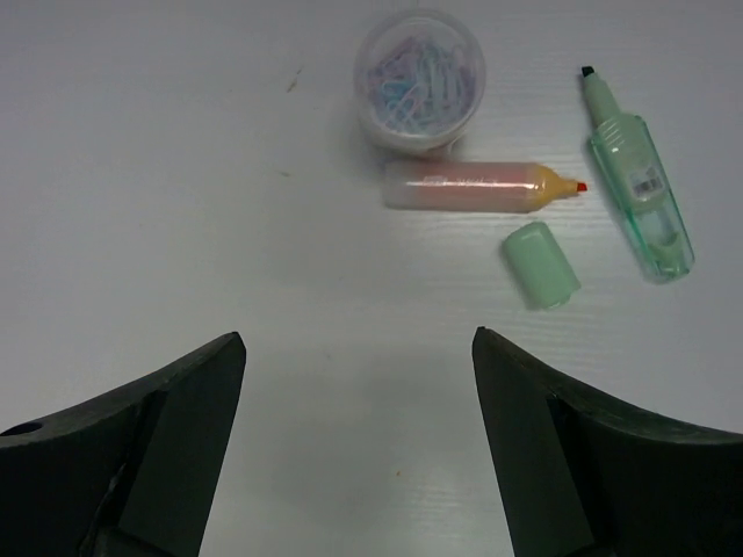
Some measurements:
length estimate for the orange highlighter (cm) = 11
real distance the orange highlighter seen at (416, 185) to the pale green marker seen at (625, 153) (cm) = 10
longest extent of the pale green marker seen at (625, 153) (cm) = 11
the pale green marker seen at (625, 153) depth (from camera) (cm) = 23
